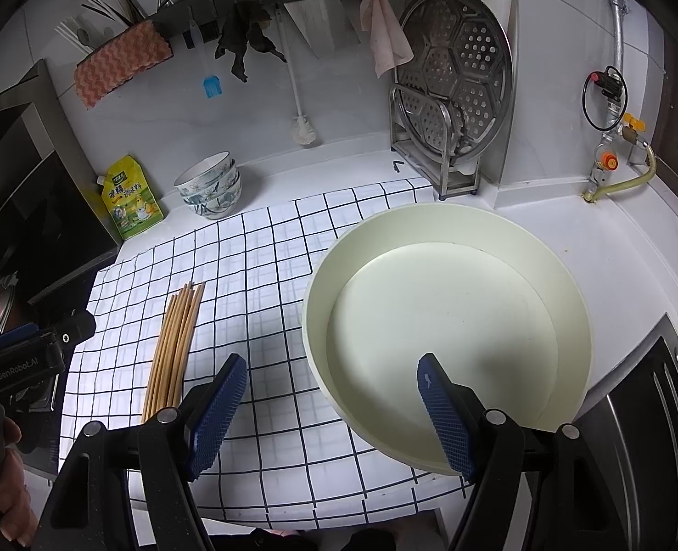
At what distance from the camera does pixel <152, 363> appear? 31 cm
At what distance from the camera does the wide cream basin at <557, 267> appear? 25 cm
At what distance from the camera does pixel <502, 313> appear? 28 cm
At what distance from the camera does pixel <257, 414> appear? 26 cm
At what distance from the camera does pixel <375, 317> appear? 30 cm
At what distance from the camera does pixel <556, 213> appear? 41 cm
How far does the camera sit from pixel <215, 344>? 32 cm
